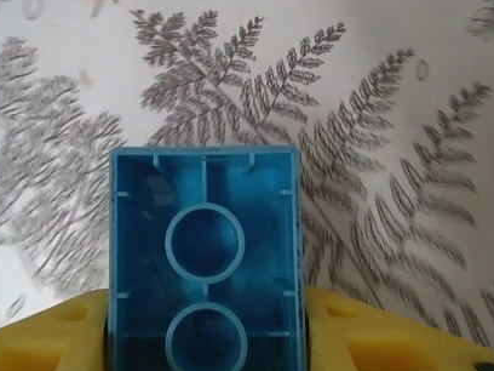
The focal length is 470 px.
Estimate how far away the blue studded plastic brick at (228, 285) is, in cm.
7.9
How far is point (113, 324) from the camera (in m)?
0.078
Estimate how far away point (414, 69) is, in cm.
11.7
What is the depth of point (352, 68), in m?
0.119
